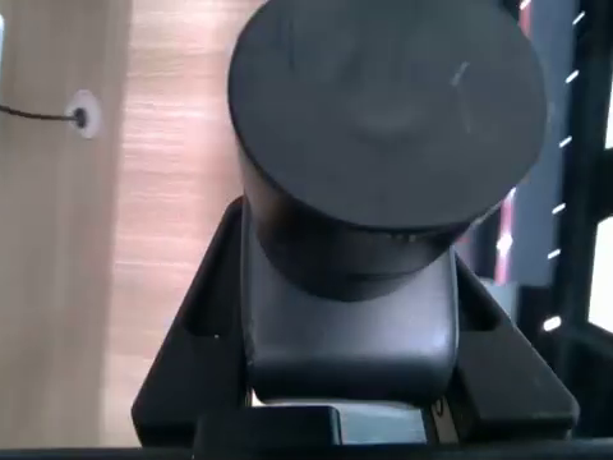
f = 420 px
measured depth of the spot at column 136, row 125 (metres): 0.57
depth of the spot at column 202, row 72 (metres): 0.56
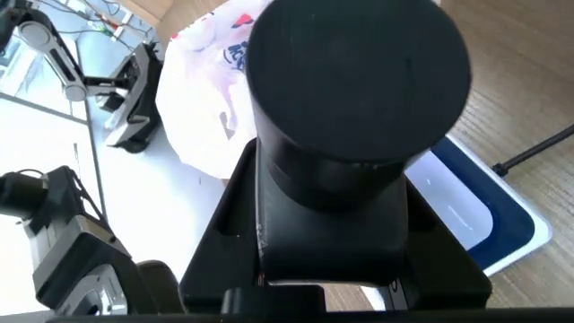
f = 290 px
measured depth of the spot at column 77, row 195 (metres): 0.56
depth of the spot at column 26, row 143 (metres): 1.85
